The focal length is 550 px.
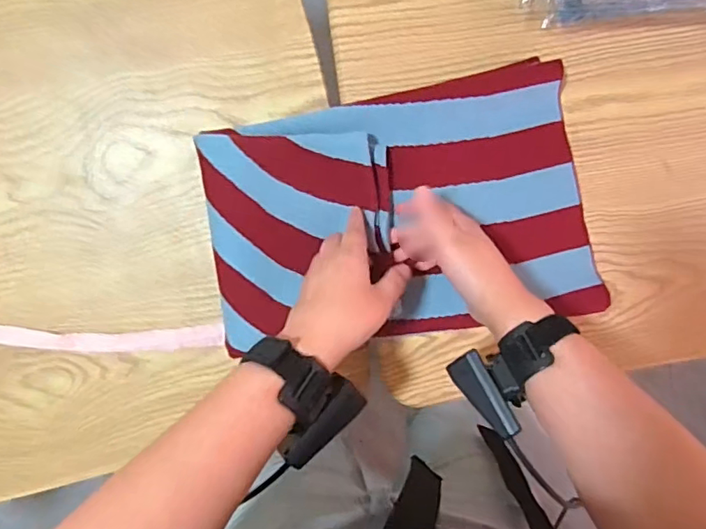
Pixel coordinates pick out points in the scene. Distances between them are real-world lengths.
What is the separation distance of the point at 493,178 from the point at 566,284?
12.7cm

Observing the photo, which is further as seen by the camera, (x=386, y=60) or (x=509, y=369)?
(x=386, y=60)

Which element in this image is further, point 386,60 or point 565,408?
point 386,60

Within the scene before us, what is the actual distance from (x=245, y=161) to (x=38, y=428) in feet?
1.034

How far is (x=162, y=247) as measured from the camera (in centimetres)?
52.7

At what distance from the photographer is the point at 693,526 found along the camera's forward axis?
0.289 meters

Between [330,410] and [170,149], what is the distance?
0.284 meters

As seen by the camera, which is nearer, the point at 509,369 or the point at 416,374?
the point at 509,369

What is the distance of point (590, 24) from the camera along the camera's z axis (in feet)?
1.635

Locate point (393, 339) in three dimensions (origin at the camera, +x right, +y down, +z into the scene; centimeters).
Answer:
(4.1, 7.3, 53.7)

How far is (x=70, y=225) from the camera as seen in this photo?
0.531m

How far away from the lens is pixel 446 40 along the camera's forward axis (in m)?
0.500

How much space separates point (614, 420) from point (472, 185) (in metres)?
0.249

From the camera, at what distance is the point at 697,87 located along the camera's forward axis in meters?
0.510

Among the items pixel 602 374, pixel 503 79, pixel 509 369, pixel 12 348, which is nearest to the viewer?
pixel 602 374

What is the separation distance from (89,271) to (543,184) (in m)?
0.435

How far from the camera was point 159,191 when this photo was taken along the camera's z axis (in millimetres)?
521

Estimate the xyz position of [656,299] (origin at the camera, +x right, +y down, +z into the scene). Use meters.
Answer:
(0.309, 0.036, 0.531)

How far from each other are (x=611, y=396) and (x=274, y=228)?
0.301 m

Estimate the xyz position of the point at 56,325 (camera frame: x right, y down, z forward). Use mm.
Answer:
(-270, 54, 537)

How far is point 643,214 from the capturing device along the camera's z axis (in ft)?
1.714

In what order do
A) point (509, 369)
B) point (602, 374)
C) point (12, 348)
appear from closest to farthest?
1. point (602, 374)
2. point (509, 369)
3. point (12, 348)

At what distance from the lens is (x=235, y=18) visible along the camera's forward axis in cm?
50.5
